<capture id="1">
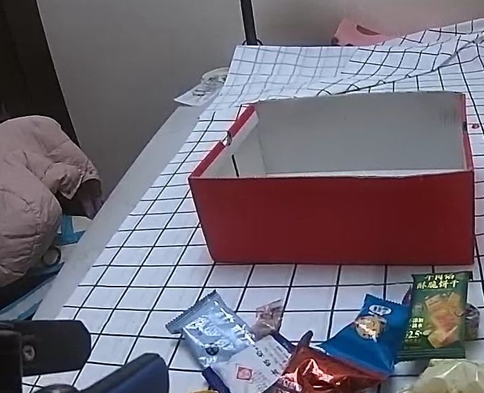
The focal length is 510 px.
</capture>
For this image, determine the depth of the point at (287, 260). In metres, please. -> about 0.538 meters
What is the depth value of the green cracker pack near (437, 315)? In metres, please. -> about 0.371 meters
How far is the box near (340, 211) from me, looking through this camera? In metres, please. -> about 0.477 meters
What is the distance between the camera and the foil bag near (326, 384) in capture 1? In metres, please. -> about 0.328 meters
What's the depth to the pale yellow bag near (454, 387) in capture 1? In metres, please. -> about 0.306 meters
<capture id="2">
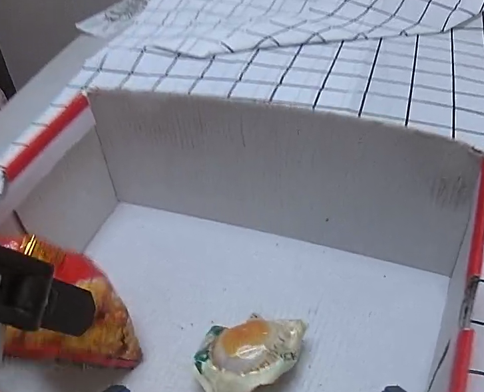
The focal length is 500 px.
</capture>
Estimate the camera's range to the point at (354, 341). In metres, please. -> about 0.292 meters
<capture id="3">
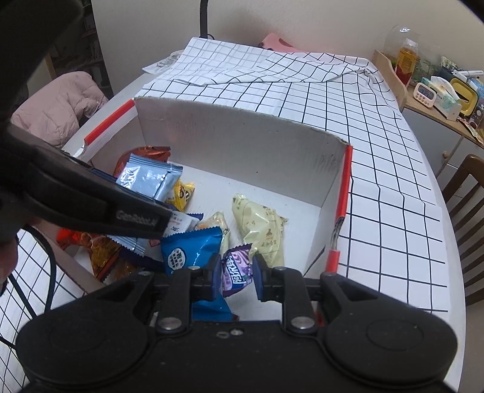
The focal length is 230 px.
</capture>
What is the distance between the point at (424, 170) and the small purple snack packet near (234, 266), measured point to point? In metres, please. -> about 0.435 meters
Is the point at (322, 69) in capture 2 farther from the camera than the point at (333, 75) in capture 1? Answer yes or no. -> no
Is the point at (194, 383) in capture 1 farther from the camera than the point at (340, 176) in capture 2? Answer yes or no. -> yes
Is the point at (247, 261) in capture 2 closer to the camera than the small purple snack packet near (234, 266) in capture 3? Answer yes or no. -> no
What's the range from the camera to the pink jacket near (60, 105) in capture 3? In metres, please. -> about 0.648 meters
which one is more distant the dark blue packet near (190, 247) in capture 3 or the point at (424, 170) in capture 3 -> the point at (424, 170) in capture 3
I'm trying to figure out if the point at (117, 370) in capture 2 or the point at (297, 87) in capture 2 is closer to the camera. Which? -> the point at (117, 370) in capture 2
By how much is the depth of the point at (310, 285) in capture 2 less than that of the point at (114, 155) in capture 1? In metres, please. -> 1.242 meters
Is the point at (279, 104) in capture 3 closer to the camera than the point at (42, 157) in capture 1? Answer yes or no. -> yes
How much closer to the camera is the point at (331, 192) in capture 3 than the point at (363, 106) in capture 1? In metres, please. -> 0.402 meters
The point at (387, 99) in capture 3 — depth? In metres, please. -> about 0.483 meters
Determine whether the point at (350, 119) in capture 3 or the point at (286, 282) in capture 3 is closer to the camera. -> the point at (286, 282) in capture 3
